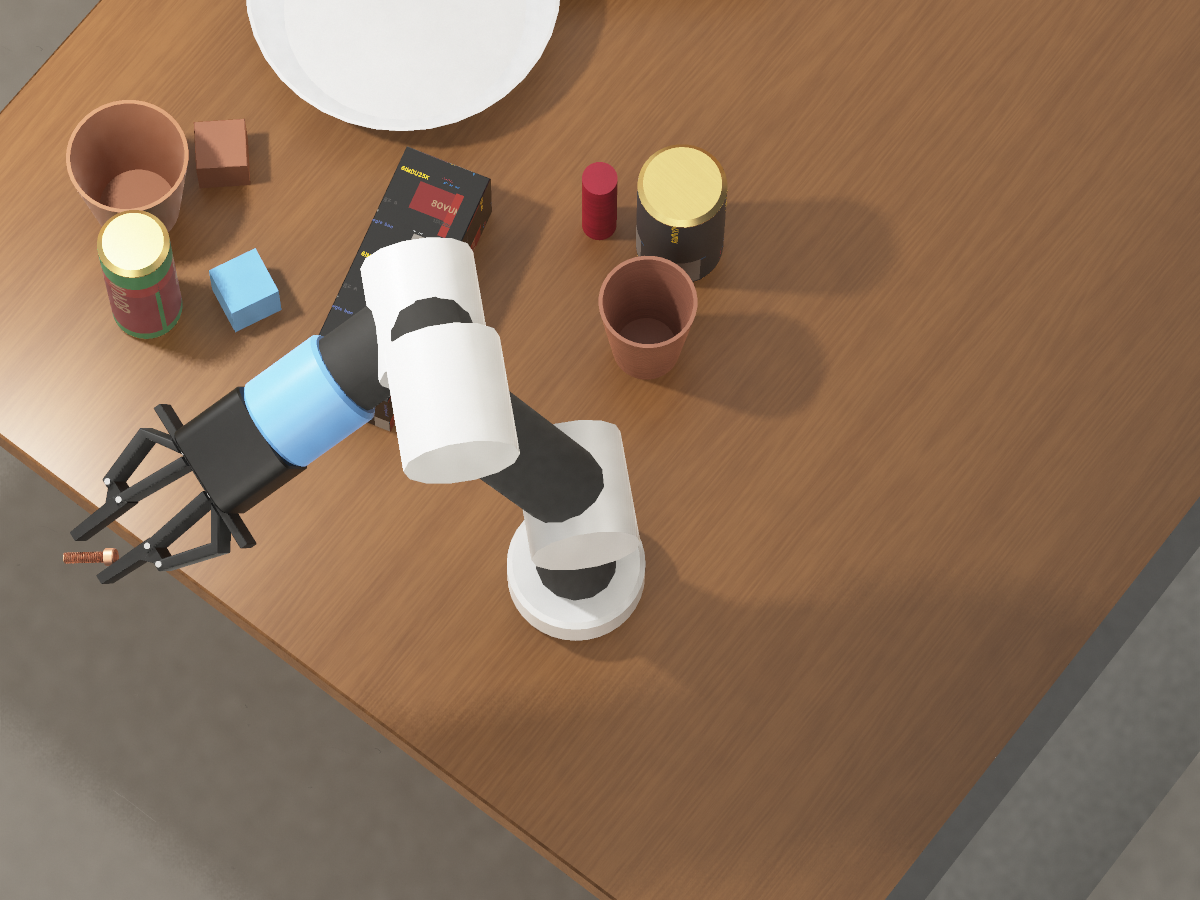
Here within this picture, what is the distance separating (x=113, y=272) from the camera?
11.977 ft

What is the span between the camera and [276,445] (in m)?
3.416

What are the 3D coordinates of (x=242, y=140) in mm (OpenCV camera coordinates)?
(-269, -233, 3785)

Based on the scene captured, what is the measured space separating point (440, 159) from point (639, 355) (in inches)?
8.53

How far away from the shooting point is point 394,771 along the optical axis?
4.312 m

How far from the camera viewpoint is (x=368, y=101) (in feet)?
12.578

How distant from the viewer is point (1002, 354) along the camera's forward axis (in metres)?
3.771

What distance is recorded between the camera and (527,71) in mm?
3798

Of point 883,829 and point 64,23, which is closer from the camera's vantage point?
point 883,829

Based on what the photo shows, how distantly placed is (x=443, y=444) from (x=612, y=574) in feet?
1.380

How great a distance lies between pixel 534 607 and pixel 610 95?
1.401 ft

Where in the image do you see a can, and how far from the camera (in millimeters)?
(682,208), 3678 millimeters

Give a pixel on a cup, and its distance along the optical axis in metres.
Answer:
(129, 161), 3.802 metres

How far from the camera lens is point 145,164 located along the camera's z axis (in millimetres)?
3806

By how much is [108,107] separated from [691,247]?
0.445 meters

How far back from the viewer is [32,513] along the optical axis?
4.389 m

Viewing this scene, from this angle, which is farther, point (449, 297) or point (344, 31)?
point (344, 31)

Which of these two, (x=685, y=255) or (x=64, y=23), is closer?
(x=685, y=255)

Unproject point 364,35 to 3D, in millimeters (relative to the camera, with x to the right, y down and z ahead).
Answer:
(-180, -317, 3852)
